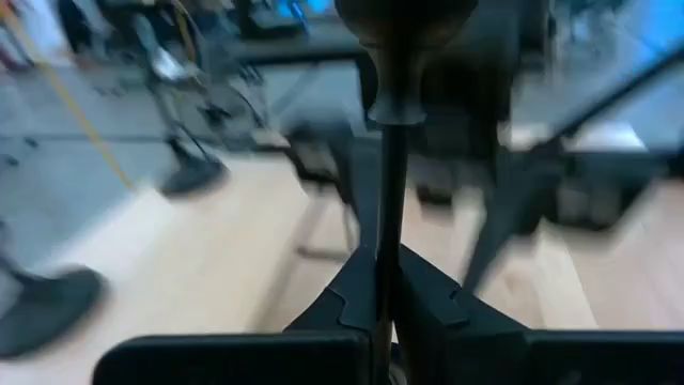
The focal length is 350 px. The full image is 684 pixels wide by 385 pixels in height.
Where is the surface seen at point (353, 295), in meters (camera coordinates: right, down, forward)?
(0.002, 0.020, 0.071)

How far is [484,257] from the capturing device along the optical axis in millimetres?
138

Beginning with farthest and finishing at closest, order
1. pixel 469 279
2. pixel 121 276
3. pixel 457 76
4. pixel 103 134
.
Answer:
pixel 103 134 > pixel 121 276 > pixel 457 76 > pixel 469 279

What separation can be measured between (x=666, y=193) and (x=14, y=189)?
3475 mm

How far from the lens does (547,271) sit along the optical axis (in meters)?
0.390

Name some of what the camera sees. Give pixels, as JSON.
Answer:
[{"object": "thin matte-black stem", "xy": [390, 183]}]

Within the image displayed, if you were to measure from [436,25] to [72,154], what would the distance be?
12.078 ft

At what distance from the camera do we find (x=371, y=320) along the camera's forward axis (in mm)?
64

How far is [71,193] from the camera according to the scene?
7.755ft

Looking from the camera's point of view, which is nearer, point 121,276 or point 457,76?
point 457,76

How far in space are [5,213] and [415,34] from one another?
3101 mm

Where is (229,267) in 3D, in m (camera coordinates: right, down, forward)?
(-0.084, 0.052, 0.250)

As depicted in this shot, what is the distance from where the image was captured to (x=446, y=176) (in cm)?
18.8

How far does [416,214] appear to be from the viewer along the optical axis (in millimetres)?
500

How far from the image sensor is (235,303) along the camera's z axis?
0.223 m

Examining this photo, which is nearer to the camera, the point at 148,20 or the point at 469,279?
the point at 469,279

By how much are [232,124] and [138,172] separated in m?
0.757

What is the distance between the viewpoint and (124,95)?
4097mm
